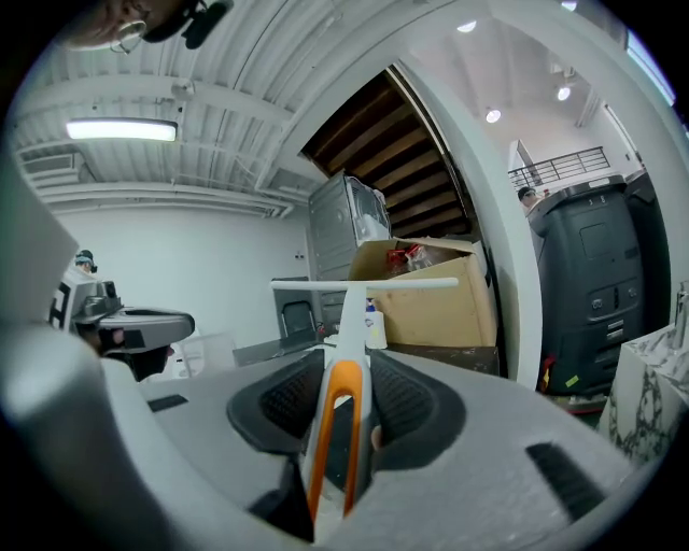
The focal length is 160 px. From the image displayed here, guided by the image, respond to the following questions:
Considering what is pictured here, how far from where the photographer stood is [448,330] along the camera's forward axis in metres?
0.460

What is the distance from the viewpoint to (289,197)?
2.274 meters

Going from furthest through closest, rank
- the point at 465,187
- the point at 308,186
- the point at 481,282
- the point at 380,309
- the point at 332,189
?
the point at 308,186
the point at 465,187
the point at 332,189
the point at 380,309
the point at 481,282

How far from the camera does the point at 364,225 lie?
1.158m

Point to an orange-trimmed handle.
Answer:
[342, 414]

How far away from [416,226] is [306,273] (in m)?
2.043

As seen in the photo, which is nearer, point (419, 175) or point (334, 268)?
point (334, 268)

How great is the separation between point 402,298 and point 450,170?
5.915ft

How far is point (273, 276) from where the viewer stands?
249.9cm

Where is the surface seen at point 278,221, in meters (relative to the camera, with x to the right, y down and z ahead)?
(-1.247, -0.913, 2.755)

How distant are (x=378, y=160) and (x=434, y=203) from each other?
90.2cm

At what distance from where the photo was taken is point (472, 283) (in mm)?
398

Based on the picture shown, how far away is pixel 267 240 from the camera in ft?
8.351

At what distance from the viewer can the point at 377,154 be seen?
162.5 centimetres

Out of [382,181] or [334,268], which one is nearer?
[334,268]

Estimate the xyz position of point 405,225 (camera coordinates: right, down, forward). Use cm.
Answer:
(91.0, -71.7, 240.6)

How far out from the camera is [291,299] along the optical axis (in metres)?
2.447

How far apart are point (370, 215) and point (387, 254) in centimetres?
42.0
